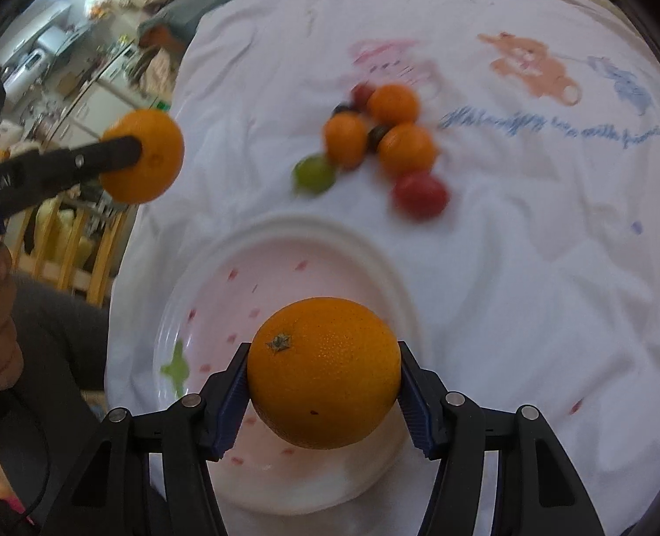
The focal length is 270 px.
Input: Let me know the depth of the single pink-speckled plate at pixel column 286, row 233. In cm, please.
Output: Around 19.2 centimetres
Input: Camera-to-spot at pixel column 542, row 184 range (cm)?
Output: Around 14.1 centimetres
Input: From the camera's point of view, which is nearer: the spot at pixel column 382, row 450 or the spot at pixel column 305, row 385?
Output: The spot at pixel column 305, row 385
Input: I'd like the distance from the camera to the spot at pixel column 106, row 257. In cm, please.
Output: Around 104.8 centimetres
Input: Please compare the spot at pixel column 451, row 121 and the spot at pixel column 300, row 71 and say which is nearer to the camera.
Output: The spot at pixel column 451, row 121
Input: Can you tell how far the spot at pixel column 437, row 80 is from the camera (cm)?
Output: Around 19.8 centimetres
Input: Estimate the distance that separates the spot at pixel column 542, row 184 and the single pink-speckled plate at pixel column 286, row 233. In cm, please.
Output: Around 19.3 centimetres
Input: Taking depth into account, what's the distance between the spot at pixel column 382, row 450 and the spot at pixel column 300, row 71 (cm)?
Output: Around 36.8 centimetres
